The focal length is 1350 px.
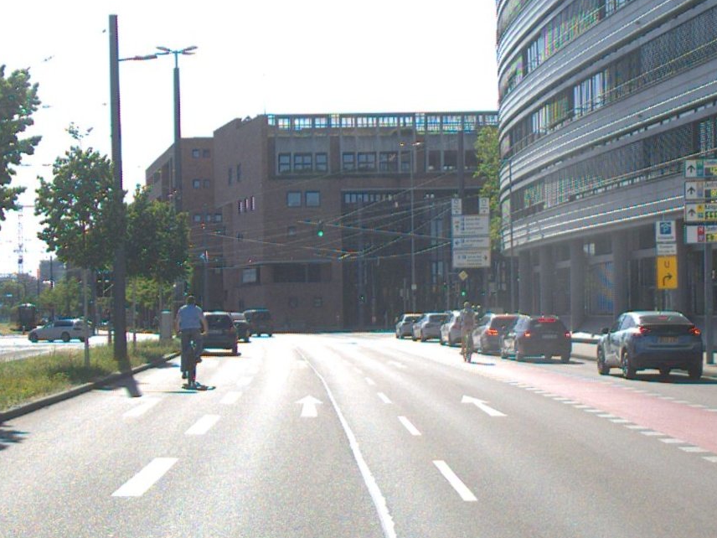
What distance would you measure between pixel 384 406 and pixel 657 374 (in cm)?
1164

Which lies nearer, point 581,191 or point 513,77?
point 581,191

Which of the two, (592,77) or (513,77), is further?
(513,77)

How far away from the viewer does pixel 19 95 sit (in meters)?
23.1

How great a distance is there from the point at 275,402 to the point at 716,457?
383 inches

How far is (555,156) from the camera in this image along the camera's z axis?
61.6 m

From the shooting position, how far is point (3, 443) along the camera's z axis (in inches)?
620

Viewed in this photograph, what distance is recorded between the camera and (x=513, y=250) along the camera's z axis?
69.1 meters

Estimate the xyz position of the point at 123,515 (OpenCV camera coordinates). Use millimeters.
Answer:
(-1807, 1811, 10364)

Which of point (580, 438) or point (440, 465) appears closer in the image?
point (440, 465)

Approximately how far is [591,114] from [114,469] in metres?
44.4

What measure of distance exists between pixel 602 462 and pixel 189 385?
48.4 feet

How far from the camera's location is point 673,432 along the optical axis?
17.0 metres

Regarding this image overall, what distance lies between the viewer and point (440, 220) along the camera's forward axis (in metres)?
79.1

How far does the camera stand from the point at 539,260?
7878 centimetres

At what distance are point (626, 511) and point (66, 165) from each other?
26.7m

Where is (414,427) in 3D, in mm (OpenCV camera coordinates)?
(740, 2021, 17969)

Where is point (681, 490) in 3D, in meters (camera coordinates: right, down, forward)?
(2.85, 1.86, 11.90)

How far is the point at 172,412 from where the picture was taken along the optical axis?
20.6 m

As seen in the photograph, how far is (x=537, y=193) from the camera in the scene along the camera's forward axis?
64742 millimetres

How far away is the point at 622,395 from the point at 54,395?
9.91 meters

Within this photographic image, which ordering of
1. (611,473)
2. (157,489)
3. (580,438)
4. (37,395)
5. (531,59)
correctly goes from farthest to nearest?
(531,59)
(37,395)
(580,438)
(611,473)
(157,489)

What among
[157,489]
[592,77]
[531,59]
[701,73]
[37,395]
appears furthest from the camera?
[531,59]
